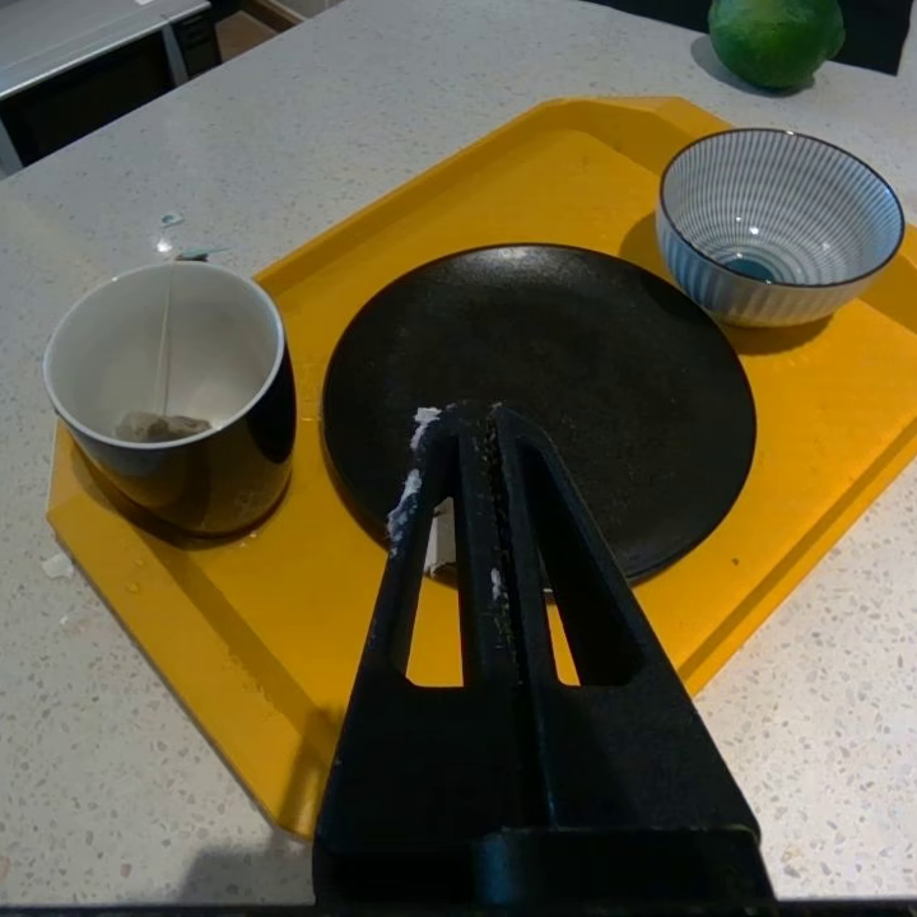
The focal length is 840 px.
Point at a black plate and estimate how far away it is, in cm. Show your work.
Location: (543, 329)
Edges: (329, 366), (754, 439)
Size in the image = √((754 − 329)² + (439 − 366)²) = 431 px
Real size ≈ 20.5 cm
Depth = focal length × real size / size in the image = 840 × 20.5 / 431 = 40.0 cm
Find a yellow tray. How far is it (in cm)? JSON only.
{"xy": [243, 613], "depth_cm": 35.8}
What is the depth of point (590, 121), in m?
0.534
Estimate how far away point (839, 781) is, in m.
0.323
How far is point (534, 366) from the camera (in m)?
0.424
